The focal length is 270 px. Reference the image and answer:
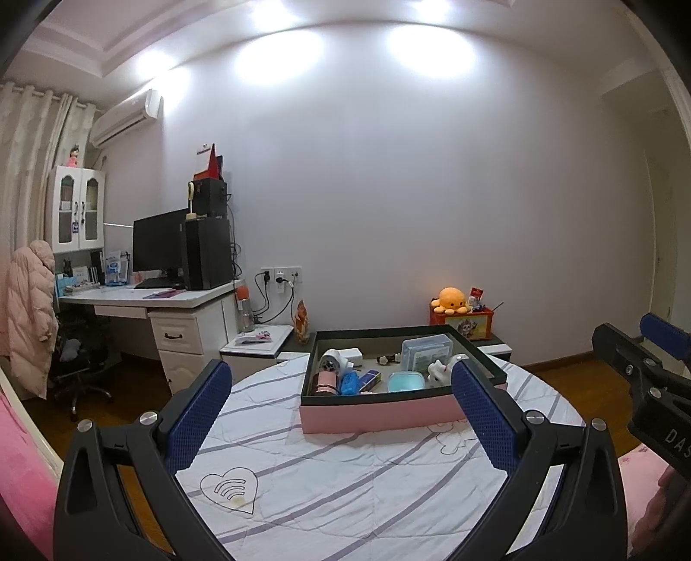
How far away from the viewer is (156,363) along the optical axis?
5.807ft

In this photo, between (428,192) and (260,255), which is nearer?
(428,192)

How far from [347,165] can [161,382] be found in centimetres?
196.7

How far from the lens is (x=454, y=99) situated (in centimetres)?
126.6

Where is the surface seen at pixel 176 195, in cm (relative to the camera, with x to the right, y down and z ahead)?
(-111.1, -60.7, 150.0)

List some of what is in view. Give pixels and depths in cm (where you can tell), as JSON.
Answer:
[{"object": "teal case", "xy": [405, 381], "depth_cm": 35.2}, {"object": "white desk", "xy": [147, 302], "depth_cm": 103.6}, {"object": "orange plush", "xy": [451, 300], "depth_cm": 126.8}, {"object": "striped cloth", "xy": [346, 475], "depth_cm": 22.7}, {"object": "pink cylinder", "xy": [326, 382], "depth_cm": 34.9}, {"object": "clear plastic case", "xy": [426, 351]}]

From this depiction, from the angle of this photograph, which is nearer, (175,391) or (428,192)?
(175,391)

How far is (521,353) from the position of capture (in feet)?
4.855

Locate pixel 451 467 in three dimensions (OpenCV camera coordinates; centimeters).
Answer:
(12.1, 19.9, 21.9)

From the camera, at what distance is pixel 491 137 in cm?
128.5

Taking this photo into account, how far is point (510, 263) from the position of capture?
1404mm

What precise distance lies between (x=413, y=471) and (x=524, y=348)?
1.748 meters

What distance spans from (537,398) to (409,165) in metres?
1.372

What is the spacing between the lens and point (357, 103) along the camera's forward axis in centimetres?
132.7

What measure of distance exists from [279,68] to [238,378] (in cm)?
193.1

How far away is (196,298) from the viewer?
105.1 centimetres

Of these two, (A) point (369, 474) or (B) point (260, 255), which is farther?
(B) point (260, 255)

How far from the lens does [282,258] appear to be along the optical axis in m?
1.508
